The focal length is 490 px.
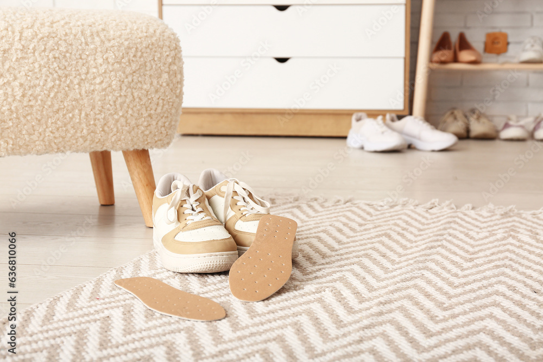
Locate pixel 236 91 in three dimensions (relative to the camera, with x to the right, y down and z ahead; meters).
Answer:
(-0.15, -0.38, 2.12)

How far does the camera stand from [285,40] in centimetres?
206

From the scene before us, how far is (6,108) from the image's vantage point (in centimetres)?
79

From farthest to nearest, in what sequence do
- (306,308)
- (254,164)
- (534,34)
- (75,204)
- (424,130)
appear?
(534,34) → (424,130) → (254,164) → (75,204) → (306,308)

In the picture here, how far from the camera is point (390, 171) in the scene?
1.51m

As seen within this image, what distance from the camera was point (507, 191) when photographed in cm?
125

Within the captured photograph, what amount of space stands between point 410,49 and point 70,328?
215 centimetres

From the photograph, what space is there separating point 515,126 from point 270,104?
41.2 inches

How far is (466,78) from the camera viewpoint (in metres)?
2.36

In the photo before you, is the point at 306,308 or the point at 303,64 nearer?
the point at 306,308

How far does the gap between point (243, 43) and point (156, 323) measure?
5.48 ft

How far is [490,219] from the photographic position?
3.28 feet

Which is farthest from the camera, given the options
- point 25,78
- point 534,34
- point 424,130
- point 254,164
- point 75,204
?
point 534,34

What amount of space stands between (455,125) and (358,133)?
51 centimetres

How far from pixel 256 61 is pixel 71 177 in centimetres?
99

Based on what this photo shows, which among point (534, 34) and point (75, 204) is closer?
point (75, 204)

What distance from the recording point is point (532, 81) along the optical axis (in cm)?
230

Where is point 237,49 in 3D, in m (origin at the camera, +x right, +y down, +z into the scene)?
(-0.15, -0.56, 2.09)

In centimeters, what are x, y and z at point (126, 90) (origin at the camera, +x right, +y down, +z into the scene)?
(-26, -16, 88)

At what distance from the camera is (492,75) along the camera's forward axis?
2328mm

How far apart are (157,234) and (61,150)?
0.80 feet

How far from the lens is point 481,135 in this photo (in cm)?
212
